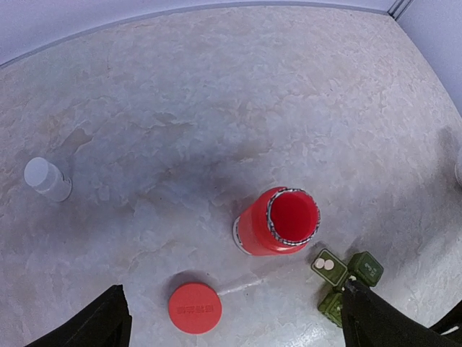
Prompt: I need the small white bottle at (42, 175) at the red plastic bottle at (278, 225). Do I move it left or right in the picture?
Response: right

Prompt: Does forward motion of 6.8 cm put the gripper's fingertips on the near side of the point level with the small white bottle at (42, 175)? Return a boolean.
Response: true

